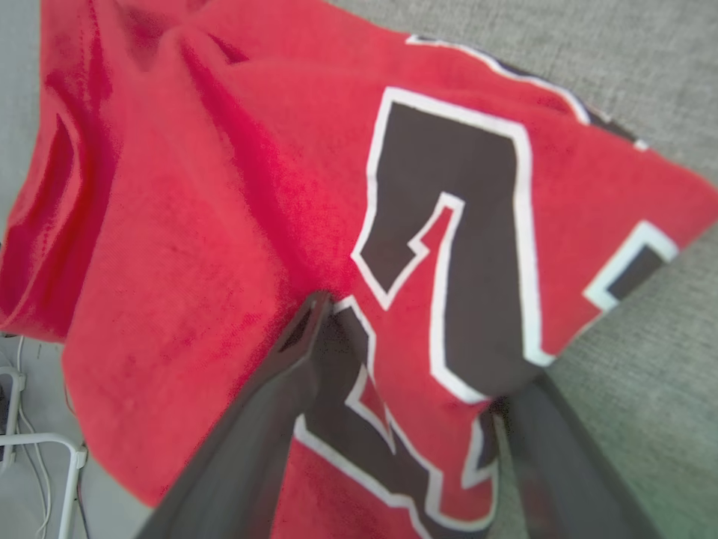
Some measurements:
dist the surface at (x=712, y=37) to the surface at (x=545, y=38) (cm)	3
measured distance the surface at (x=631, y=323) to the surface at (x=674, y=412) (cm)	2
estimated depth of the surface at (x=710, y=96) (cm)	6
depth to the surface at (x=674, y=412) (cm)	6
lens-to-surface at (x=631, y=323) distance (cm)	7
